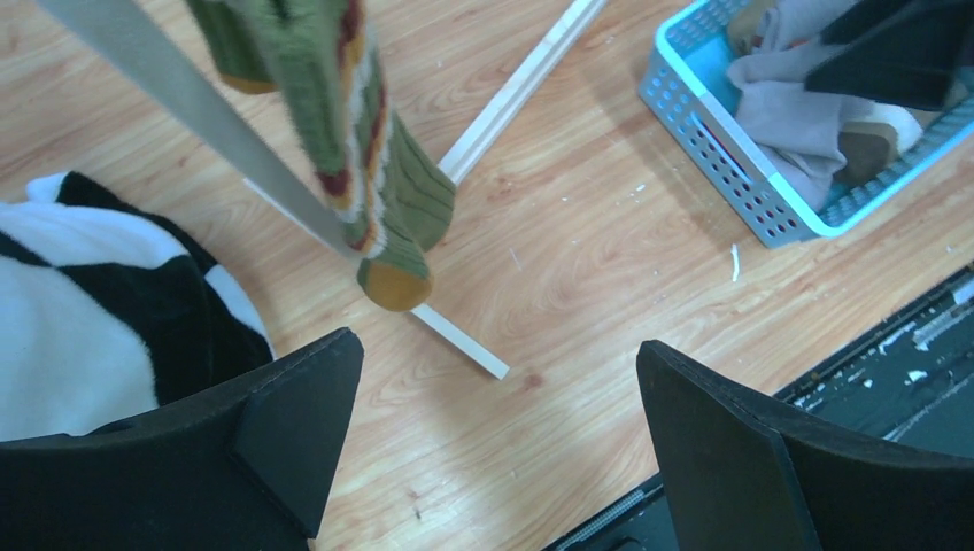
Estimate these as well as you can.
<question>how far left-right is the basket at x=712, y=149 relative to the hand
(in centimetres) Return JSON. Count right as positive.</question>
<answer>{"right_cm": 17.8}</answer>
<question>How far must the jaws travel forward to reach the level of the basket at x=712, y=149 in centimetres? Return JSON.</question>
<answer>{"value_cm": 27.2}</answer>
